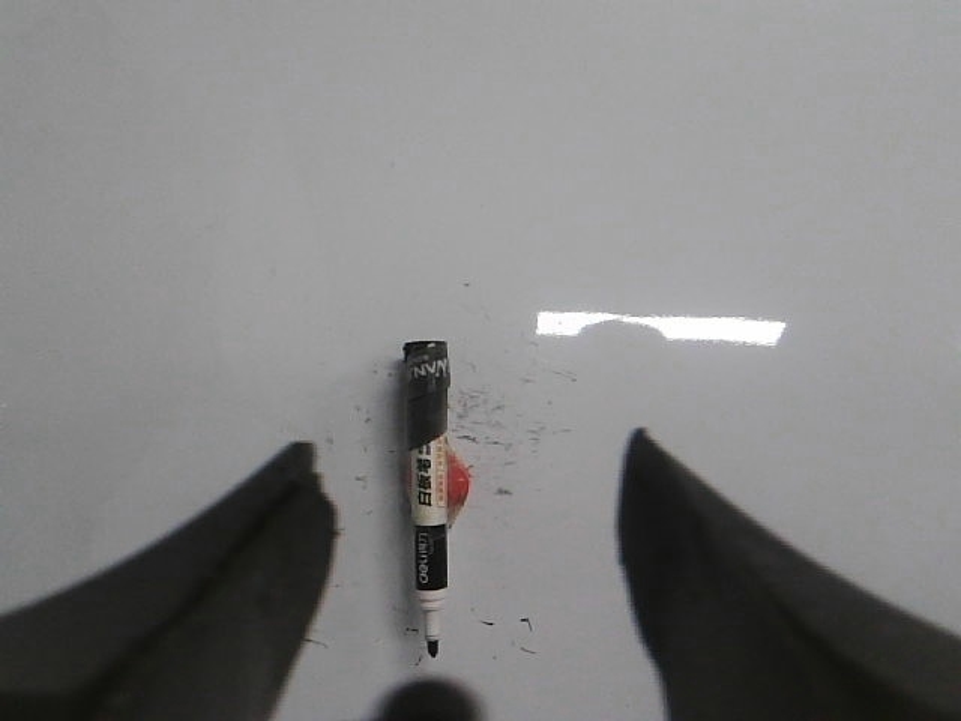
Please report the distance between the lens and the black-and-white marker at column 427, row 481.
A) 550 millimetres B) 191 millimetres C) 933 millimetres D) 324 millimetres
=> D
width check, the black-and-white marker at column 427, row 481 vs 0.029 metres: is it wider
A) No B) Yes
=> A
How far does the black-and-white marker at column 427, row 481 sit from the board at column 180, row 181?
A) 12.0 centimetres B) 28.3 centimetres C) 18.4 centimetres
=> C
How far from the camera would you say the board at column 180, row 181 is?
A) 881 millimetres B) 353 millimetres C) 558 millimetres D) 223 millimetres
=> B
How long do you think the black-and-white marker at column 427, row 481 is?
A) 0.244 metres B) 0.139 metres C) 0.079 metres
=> B
